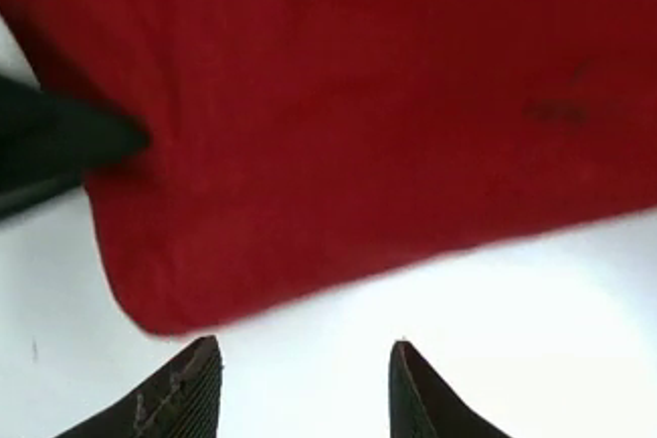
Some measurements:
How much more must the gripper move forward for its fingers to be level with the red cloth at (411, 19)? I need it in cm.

15.1

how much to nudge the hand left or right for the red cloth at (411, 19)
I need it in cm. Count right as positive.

3.1

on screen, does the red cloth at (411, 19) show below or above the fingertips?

above

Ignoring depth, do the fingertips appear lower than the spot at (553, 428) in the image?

no

